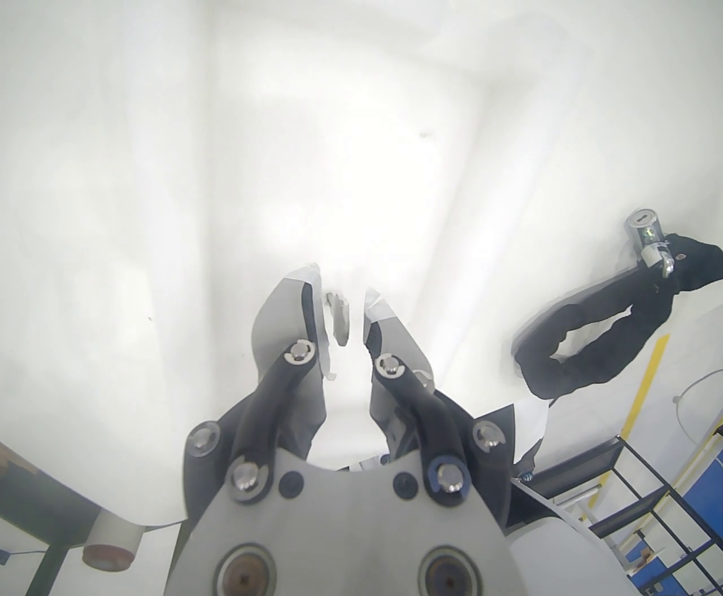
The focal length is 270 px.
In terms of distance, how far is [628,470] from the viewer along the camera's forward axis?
193.1cm

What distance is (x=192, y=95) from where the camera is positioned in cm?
10.8

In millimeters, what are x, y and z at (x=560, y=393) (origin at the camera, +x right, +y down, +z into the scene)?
(198, 90, 247)

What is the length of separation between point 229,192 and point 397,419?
4.92 inches

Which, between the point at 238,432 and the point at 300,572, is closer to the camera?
the point at 300,572

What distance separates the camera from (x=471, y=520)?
5.3 centimetres

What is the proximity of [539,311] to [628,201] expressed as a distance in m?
0.105

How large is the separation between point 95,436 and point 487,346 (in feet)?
1.104

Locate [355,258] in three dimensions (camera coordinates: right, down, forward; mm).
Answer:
(2, -23, 158)

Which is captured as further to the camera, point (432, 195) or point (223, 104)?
point (432, 195)

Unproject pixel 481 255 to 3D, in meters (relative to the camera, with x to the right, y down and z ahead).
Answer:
(0.091, -0.030, 0.187)

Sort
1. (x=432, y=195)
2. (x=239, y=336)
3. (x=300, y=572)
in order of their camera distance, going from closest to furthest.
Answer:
(x=300, y=572)
(x=432, y=195)
(x=239, y=336)

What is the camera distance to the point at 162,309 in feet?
0.528

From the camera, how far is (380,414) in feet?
0.293

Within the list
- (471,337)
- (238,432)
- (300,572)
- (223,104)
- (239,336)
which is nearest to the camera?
(300,572)

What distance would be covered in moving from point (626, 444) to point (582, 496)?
619 millimetres

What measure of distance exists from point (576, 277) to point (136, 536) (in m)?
0.691

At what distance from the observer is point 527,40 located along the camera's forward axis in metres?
0.129

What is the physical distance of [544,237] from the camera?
0.630ft

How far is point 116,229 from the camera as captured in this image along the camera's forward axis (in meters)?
0.136

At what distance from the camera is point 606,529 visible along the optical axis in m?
1.528

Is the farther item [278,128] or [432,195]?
[432,195]

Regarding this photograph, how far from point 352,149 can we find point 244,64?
2.21 inches
